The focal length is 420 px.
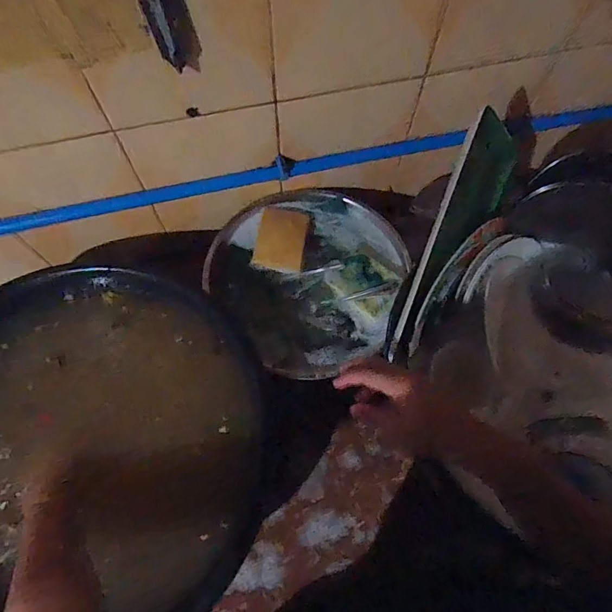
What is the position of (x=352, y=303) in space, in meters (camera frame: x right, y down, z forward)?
(0.069, -0.004, 0.620)

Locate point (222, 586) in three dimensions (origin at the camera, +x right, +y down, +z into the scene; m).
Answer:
(-0.090, 0.303, 0.449)

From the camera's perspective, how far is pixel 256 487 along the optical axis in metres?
0.52

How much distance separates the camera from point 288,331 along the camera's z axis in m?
0.61

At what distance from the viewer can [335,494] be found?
591mm

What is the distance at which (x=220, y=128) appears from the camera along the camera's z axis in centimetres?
54.3

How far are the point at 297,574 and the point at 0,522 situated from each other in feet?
1.21

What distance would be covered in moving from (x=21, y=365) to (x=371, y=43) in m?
0.62

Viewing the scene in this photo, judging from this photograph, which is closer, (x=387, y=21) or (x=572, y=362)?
(x=387, y=21)

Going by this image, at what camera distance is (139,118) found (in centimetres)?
49.7

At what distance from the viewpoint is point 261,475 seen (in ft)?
1.76

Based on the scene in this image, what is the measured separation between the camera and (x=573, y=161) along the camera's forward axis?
0.56 m

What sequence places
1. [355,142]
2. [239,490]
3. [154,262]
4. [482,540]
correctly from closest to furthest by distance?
[482,540], [239,490], [355,142], [154,262]

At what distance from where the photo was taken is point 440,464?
0.50m

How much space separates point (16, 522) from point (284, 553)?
1.083ft

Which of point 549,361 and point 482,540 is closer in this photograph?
point 482,540

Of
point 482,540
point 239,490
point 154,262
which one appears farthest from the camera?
point 154,262

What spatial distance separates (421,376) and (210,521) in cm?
30.5

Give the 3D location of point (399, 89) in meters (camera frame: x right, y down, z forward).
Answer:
(0.127, -0.294, 0.566)

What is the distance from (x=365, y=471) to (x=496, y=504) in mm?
191

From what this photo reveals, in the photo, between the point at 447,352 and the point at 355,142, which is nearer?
the point at 447,352

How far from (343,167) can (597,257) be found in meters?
0.39

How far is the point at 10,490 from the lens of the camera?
1.674 feet
